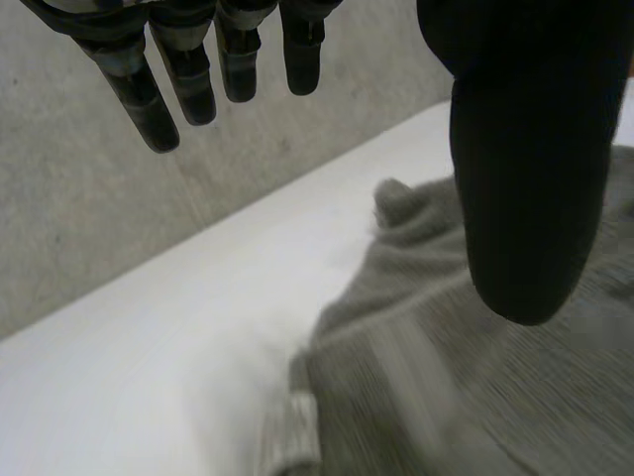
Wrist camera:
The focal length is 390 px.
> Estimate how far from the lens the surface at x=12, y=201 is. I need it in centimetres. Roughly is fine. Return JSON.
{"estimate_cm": 56}
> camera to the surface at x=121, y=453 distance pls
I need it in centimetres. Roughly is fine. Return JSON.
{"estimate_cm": 30}
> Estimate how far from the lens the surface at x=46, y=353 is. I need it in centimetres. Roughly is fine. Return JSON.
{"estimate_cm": 50}
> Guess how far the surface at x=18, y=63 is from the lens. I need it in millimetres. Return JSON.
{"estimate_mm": 534}
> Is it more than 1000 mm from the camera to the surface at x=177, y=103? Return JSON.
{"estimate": false}
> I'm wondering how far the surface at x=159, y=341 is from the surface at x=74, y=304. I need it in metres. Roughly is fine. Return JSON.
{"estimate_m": 0.28}
